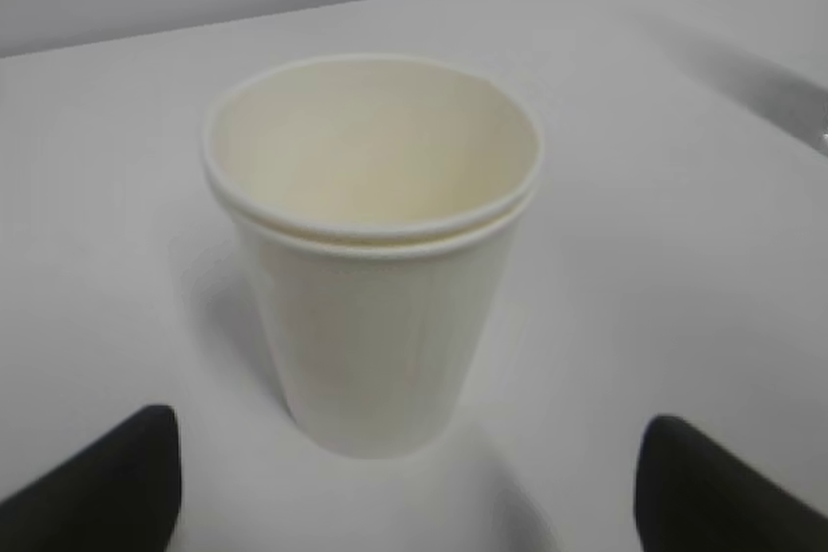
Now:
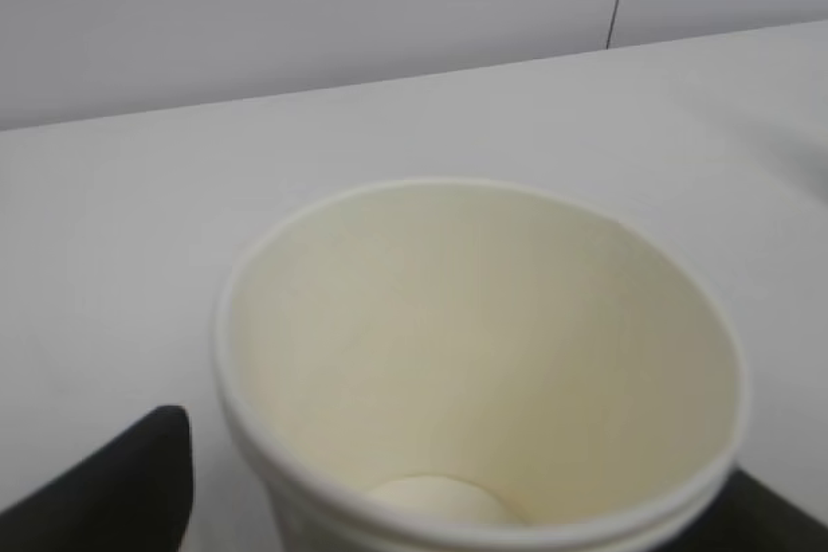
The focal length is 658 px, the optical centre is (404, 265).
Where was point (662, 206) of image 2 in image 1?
[574, 102]
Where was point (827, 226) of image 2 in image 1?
[711, 114]
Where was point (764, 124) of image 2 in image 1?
[678, 32]
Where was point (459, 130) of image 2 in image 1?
[405, 45]
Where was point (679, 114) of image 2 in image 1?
[604, 26]
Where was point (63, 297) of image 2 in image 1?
[69, 186]
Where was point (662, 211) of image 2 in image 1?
[573, 107]
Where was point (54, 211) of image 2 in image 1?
[52, 121]
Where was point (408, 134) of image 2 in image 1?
[359, 50]
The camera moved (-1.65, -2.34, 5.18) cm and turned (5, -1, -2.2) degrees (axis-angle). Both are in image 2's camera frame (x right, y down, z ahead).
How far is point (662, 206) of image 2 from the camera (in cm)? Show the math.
Match in image 1: (574, 102)
Lens distortion: small
Corrected for the turn = (574, 102) rotated by (-5, 1, 2.2) degrees = (588, 168)
Shift in x = 588 - 662 = -74 px
Pixels from centre = 588 - 404 = 184 px
Depth = (focal length * move right - pixels from centre * move ahead) / shift = (658 * (-1.65) - 184 * 5.18) / (-74) = (-1085.7 - 953.12) / (-74) = -2038.82 / (-74) = 27.6 cm
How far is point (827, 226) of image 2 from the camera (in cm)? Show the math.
Match in image 1: (711, 114)
Lens distortion: small
Corrected for the turn = (711, 114) rotated by (-5, 1, 2.2) degrees = (725, 184)
Shift in x = 725 - 827 = -102 px
Pixels from centre = 725 - 404 = 321 px
Depth = (focal length * move right - pixels from centre * move ahead) / shift = (658 * (-1.65) - 321 * 5.18) / (-102) = (-1085.7 - 1662.78) / (-102) = -2748.48 / (-102) = 26.9 cm
